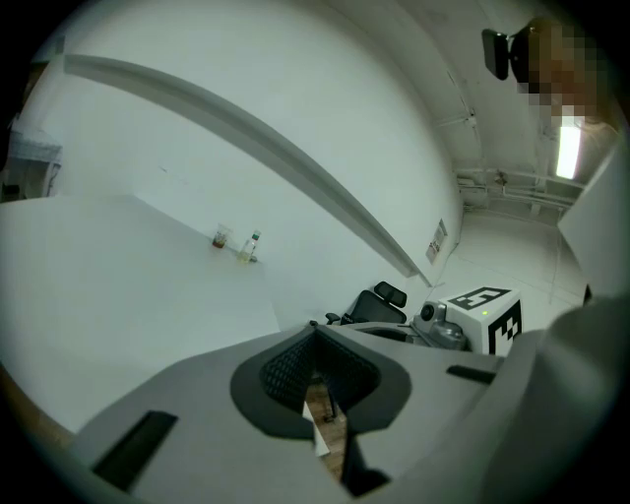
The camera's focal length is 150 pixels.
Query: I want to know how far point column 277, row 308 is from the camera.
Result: Roughly 46.3 in.
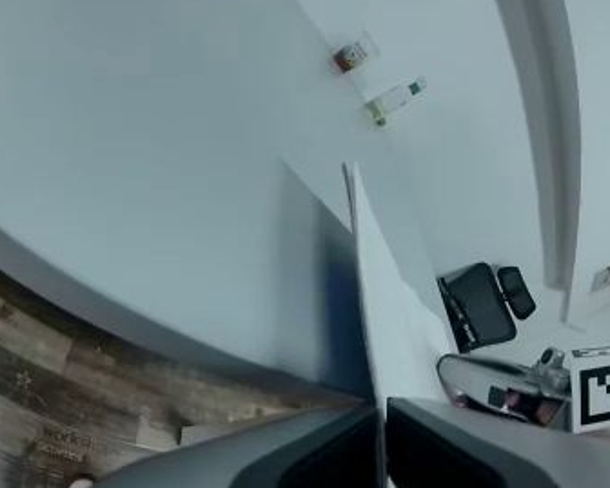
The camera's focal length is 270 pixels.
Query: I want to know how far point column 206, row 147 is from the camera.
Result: Roughly 5.6 in.
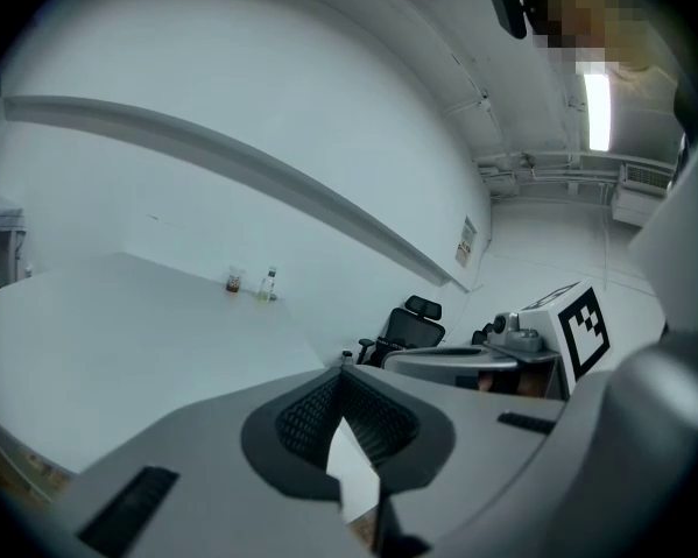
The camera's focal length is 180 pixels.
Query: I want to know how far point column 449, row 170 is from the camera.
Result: Roughly 60.9 in.
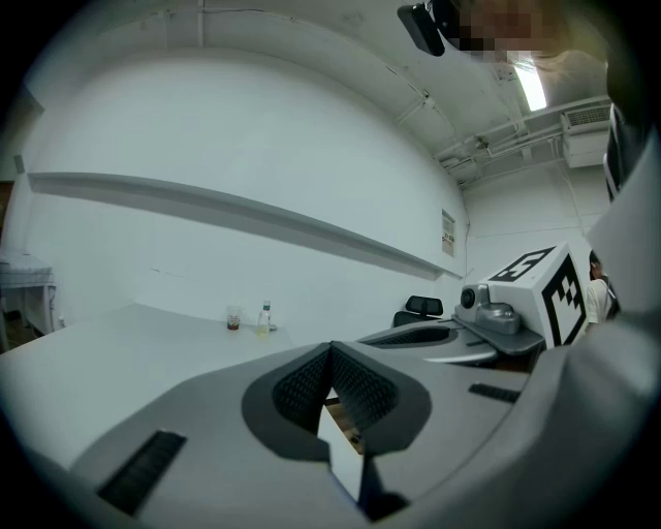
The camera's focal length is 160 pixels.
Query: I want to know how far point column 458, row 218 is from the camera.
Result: Roughly 76.2 in.
